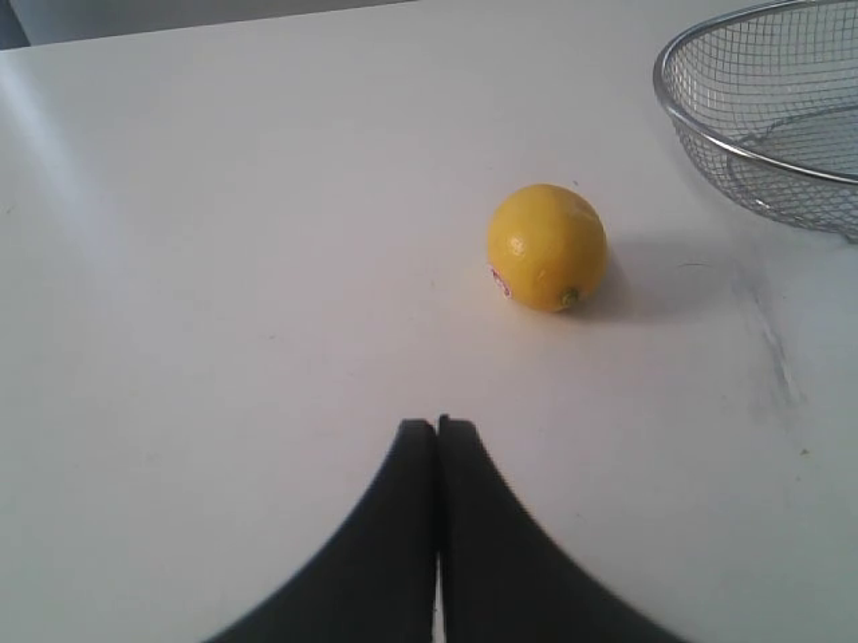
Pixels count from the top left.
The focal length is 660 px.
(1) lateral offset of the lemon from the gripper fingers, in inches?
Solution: Right: 2.0 inches
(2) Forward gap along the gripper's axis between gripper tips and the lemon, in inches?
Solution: 6.9 inches
